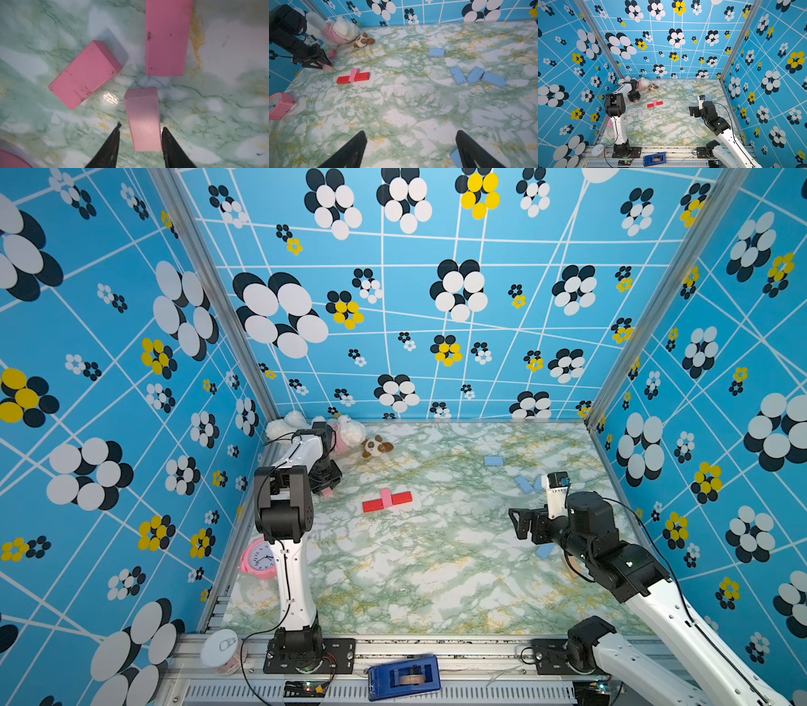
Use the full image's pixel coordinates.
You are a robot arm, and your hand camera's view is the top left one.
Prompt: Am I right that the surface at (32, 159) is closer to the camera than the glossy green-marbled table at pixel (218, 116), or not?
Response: No

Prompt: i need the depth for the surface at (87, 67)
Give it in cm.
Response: That's 7.3 cm.

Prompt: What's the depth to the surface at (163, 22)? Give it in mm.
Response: Estimated at 63 mm.

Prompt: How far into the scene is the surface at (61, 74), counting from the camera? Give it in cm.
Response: About 7.6 cm from the camera.

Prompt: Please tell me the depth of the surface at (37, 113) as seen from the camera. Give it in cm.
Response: It's 11.0 cm away.

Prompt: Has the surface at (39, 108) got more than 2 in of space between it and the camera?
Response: Yes

